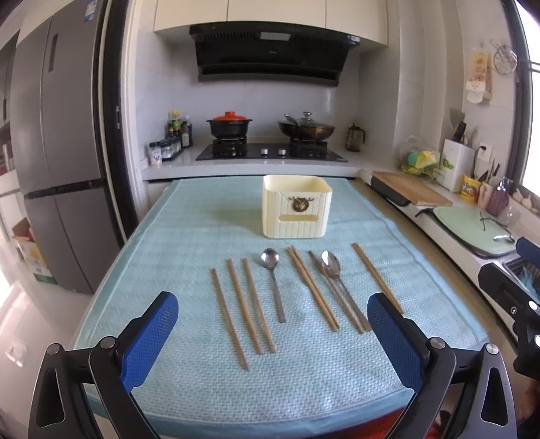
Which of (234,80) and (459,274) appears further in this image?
(234,80)

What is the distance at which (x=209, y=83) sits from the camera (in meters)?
1.231

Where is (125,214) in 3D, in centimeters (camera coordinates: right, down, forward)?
(-67.5, -3.1, 91.0)

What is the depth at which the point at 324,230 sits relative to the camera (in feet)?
1.838

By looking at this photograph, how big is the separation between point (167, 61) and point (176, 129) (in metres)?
0.467

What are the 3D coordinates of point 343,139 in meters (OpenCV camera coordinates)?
(0.518, -0.574, 1.483)

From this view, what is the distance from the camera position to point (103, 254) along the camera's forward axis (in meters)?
1.004

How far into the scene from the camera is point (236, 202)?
743 millimetres

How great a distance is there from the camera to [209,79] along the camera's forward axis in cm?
115.4

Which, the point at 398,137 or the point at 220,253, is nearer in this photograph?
the point at 220,253

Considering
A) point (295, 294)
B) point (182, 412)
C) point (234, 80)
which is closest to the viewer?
point (182, 412)

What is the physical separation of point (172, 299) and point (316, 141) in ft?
3.949

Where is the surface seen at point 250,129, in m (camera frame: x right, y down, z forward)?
(-0.128, -0.593, 1.412)

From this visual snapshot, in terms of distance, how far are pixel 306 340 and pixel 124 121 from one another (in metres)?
0.966

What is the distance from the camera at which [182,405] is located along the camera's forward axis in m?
0.199

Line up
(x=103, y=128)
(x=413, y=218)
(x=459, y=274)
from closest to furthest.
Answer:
(x=459, y=274) < (x=413, y=218) < (x=103, y=128)

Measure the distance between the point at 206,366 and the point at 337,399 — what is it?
0.185 meters

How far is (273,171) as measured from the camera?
0.972 metres

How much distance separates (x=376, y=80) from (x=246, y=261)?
1.321m

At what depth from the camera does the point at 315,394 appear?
0.223 meters

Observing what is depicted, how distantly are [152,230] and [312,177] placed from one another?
46.7 cm

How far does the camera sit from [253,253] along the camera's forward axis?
505 millimetres

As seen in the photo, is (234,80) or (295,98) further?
(295,98)
